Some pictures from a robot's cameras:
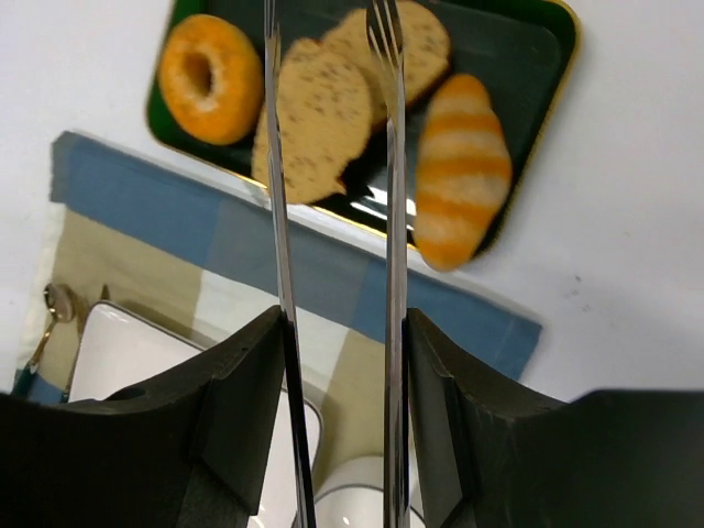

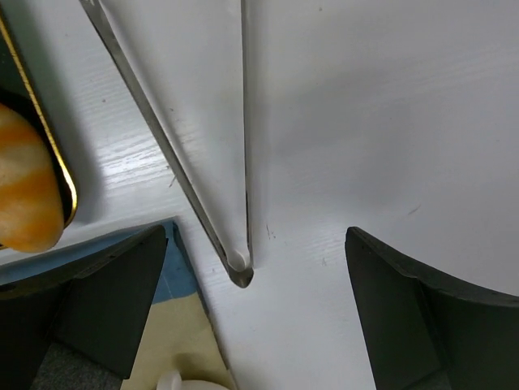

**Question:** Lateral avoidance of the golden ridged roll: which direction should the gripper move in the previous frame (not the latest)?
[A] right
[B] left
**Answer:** [B] left

